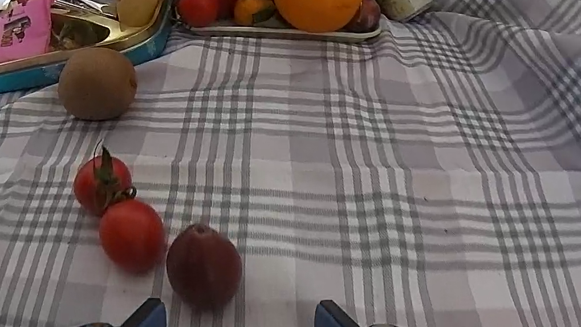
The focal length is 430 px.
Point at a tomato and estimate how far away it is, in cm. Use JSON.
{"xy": [133, 239], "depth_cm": 20.6}
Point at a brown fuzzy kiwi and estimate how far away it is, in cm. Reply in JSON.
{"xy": [98, 85], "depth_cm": 27.3}
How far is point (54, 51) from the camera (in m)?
0.32
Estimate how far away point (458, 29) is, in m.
0.34
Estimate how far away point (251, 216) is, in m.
0.24
